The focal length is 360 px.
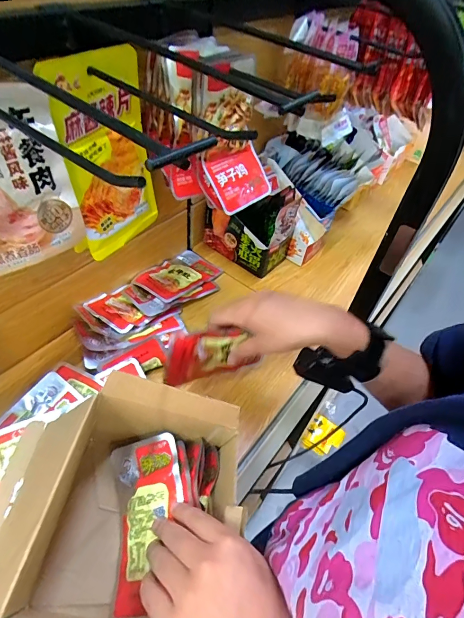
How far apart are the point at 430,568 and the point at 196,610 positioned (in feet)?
0.50

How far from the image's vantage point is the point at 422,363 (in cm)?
36.7

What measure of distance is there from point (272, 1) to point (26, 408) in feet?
2.21

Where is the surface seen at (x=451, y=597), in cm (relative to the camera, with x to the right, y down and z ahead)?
(9.4, 12.3, 15.5)

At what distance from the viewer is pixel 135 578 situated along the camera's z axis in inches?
12.60

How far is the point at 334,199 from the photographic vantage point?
65.8 cm

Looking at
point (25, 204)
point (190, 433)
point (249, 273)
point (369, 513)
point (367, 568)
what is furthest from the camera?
point (249, 273)

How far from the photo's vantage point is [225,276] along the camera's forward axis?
645 millimetres

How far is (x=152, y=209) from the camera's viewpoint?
457mm

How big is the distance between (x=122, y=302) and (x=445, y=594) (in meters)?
0.50

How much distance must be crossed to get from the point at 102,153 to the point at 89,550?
39.2 centimetres

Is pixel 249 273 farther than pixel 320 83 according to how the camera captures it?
Yes

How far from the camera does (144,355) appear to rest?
48.4cm

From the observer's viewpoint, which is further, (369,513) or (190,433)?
(190,433)

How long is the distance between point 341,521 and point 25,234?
34.5cm

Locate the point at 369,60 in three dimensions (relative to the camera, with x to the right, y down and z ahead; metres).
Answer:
(0.260, -0.472, 0.686)

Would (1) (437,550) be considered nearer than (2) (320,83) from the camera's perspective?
Yes

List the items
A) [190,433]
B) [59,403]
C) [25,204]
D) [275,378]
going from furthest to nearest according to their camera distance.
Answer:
[275,378], [59,403], [190,433], [25,204]

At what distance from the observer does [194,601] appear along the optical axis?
23.7cm

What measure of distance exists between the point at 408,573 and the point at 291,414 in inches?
12.48

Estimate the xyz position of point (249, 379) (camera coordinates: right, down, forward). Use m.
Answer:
(0.024, 0.099, 0.512)

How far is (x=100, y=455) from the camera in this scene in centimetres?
39.3

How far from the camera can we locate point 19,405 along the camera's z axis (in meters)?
0.44
